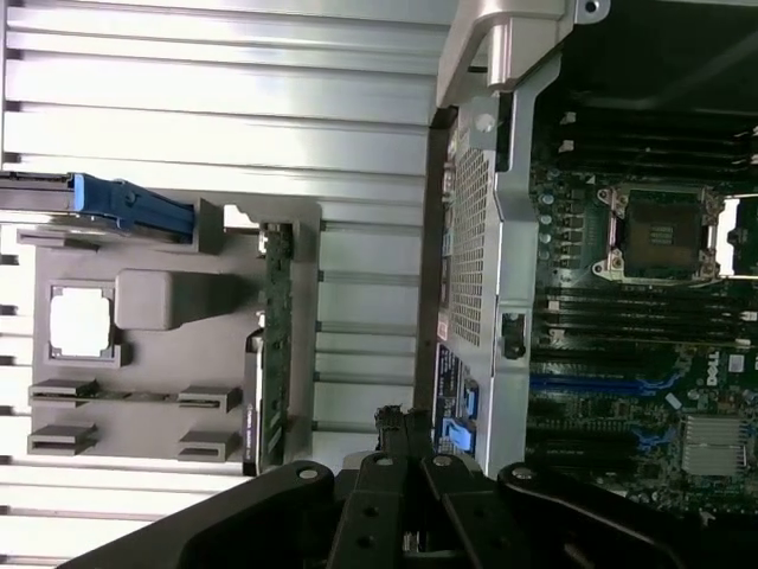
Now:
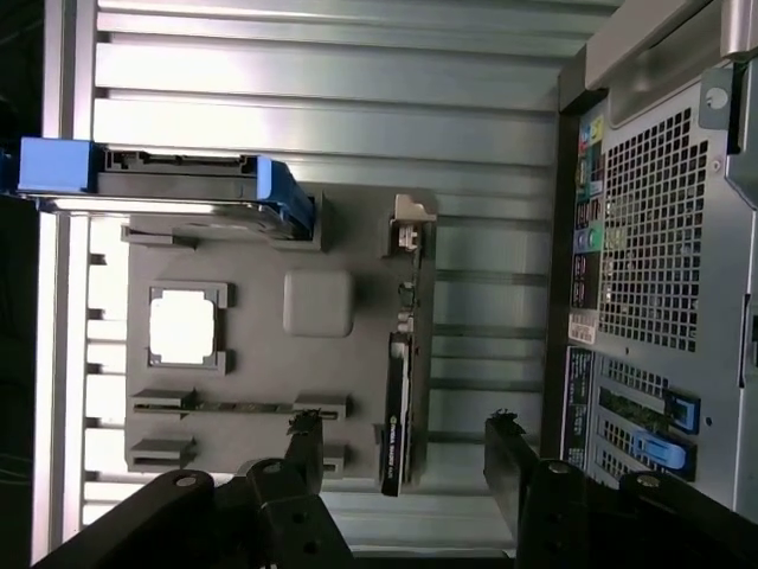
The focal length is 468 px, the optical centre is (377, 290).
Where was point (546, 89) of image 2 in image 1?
[423, 105]
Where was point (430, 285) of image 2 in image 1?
[309, 285]
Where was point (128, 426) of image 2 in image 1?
[34, 413]
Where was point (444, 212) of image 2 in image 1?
[330, 218]
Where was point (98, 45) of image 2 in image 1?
[8, 61]
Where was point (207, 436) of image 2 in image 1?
[107, 423]
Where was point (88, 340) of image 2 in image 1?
[1, 334]
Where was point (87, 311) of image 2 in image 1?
[1, 307]
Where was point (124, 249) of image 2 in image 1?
[32, 251]
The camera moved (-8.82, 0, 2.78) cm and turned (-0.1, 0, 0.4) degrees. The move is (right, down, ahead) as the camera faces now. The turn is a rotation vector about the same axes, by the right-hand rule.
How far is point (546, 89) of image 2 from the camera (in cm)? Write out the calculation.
Same point in image 1: (423, 105)
Lens distortion: small
Corrected for the turn = (423, 105) rotated by (0.1, 0, -0.4) degrees = (422, 104)
Parallax in x = 422 - 546 = -124 px
Pixels from centre = 422 - 377 = 45 px
Depth = (focal length · move right - pixels from centre · move ahead) / parallax = (468 · (-8.82) - 45 · 2.78) / (-124) = (-4127.76 - 125.1) / (-124) = -4252.86 / (-124) = 34.3 cm
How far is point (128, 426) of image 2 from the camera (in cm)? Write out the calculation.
Same point in image 1: (34, 413)
Lens distortion: small
Corrected for the turn = (34, 413) rotated by (0.1, 0, -0.4) degrees = (35, 415)
Parallax in x = 35 - 128 = -93 px
Pixels from centre = 35 - 377 = -342 px
Depth = (focal length · move right - pixels from centre · move ahead) / parallax = (468 · (-8.82) - (-342) · 2.78) / (-93) = (-4127.76 - (-950.76)) / (-93) = -3177 / (-93) = 34.2 cm
